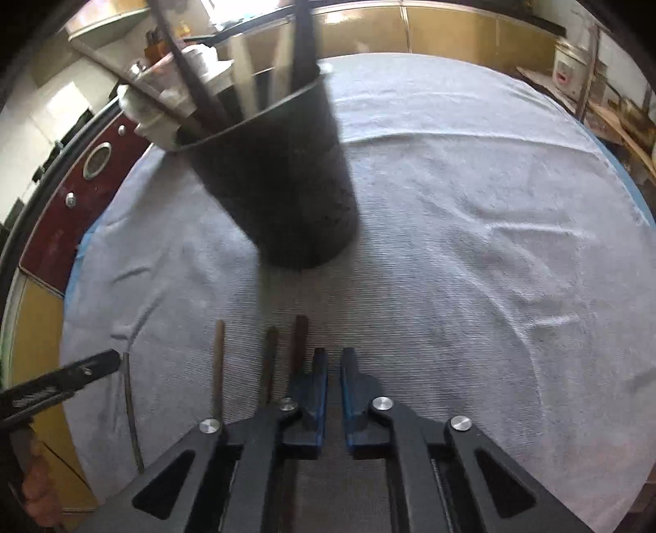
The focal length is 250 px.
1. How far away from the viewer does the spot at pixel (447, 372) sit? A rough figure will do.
11 cm
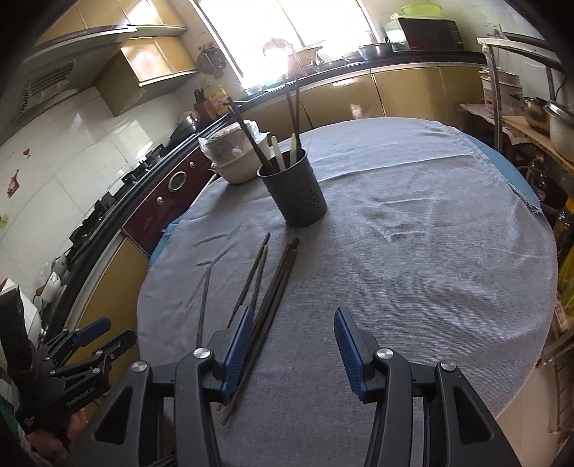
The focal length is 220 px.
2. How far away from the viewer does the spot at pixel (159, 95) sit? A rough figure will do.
114 cm
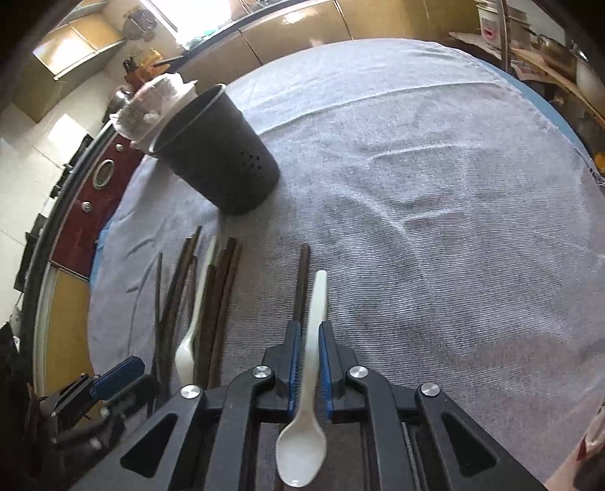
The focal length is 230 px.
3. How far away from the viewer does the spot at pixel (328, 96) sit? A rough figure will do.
24 cm
